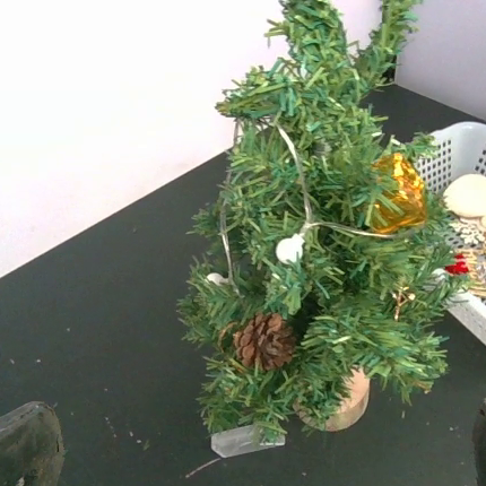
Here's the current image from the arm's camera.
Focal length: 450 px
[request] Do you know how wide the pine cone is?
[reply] 0.042 m
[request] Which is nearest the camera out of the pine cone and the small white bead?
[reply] The small white bead
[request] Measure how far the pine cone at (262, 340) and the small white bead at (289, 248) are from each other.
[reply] 0.080 m
